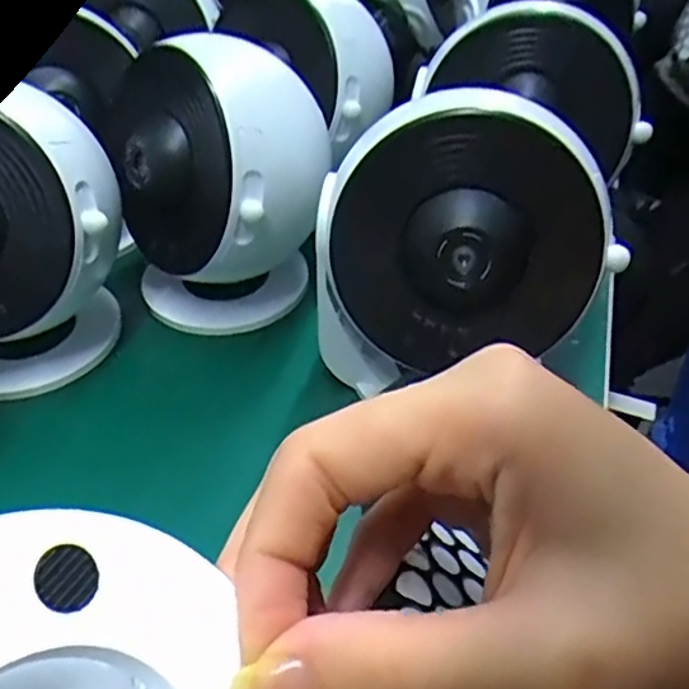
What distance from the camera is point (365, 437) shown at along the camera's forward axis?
121 millimetres

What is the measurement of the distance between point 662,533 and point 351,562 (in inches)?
2.70

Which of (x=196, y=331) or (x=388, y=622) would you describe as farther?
(x=196, y=331)

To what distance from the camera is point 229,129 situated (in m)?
0.277

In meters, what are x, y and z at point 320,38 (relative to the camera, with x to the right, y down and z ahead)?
(-0.012, -0.153, 0.353)

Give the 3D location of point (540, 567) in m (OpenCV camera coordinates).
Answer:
(0.032, 0.036, 0.114)

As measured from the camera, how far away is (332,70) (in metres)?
0.352

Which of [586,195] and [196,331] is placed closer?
[586,195]

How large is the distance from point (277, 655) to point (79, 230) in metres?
0.209

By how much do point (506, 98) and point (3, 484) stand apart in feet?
0.821

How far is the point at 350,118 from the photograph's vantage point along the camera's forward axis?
360 millimetres

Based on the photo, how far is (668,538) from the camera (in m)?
0.117

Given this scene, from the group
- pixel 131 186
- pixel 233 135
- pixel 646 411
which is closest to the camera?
pixel 233 135

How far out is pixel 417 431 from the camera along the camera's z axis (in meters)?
0.120

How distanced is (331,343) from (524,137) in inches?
4.44

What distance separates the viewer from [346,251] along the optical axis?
0.864ft

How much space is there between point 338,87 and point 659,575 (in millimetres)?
297

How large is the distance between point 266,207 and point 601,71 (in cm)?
17.3

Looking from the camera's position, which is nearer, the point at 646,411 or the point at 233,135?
the point at 233,135

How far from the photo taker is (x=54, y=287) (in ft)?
0.932

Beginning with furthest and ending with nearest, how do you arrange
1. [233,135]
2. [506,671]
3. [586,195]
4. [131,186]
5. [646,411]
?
1. [646,411]
2. [131,186]
3. [233,135]
4. [586,195]
5. [506,671]

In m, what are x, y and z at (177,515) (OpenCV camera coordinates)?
(-0.070, 0.072, 0.298)

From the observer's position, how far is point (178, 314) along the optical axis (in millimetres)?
345
